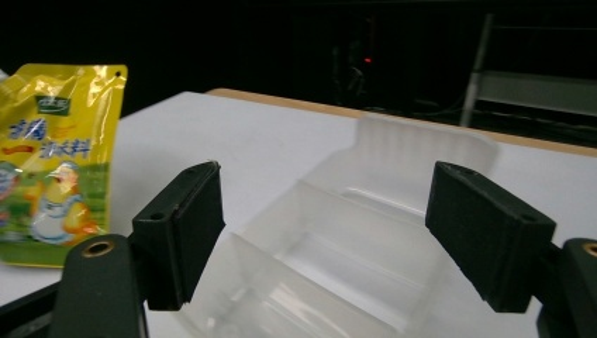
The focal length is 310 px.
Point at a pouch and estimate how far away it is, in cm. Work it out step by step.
Position in the image: (57, 162)
Endpoints: (60, 266), (64, 65)
Size in pixels = √((64 - 60)² + (266 - 65)²) = 201 px
Actual size ≈ 20.0 cm
Distance = focal length · actual size / size in pixels = 310 · 20.0 / 201 = 30.8 cm
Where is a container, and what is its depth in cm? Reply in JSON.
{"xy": [338, 254], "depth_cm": 27.0}
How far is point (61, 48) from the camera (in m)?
1.001
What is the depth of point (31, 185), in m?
0.281
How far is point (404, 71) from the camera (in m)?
1.712
